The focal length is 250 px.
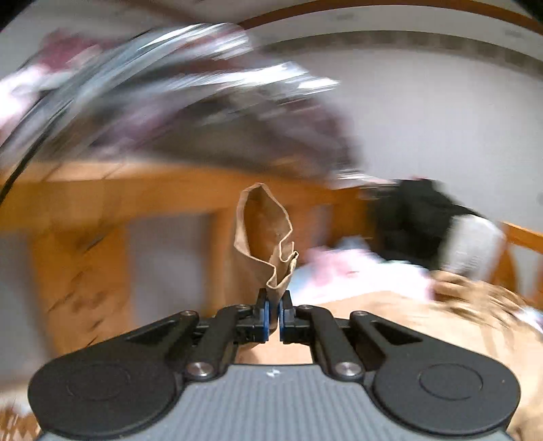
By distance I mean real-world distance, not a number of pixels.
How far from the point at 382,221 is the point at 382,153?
1.50 metres

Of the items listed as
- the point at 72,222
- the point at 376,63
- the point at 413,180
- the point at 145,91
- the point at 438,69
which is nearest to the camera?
the point at 72,222

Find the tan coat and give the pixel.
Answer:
(266, 234)

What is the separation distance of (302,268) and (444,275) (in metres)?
0.35

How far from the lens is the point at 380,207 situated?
1033 mm

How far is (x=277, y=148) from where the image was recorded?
16.45 inches

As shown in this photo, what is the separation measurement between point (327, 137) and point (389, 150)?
6.740 ft

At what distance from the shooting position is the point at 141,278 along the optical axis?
300 mm

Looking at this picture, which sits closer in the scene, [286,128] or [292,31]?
[286,128]

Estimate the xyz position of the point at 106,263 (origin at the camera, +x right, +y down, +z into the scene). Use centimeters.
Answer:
(-19.0, 3.3, 23.5)

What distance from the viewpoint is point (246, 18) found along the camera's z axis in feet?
6.70

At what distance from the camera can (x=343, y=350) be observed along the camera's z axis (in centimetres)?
6.8

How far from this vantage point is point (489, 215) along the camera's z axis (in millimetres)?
1661

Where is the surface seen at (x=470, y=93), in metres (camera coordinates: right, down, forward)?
(1.848, -1.342, 1.573)

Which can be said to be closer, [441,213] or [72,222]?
[72,222]

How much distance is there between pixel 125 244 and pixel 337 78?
2825mm

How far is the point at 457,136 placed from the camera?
5.730ft

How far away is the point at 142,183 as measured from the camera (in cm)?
25.6
